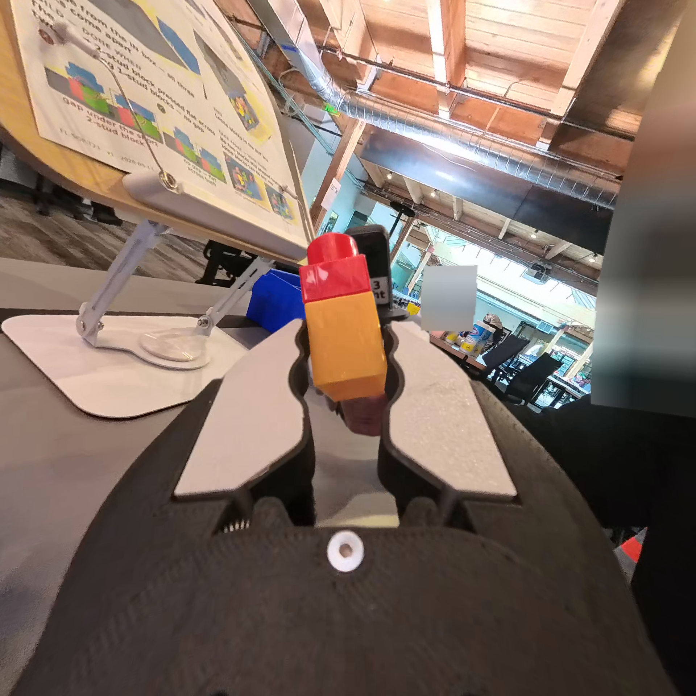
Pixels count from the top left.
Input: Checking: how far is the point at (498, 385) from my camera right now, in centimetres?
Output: roughly 320.5 centimetres
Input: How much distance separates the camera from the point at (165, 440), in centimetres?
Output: roughly 7.2 centimetres
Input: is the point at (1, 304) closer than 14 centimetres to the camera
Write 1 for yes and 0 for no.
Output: 0
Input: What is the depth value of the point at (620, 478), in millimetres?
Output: roughly 328 millimetres
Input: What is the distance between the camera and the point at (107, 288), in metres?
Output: roughly 0.254 metres
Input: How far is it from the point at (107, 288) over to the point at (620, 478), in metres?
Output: roughly 0.556 metres
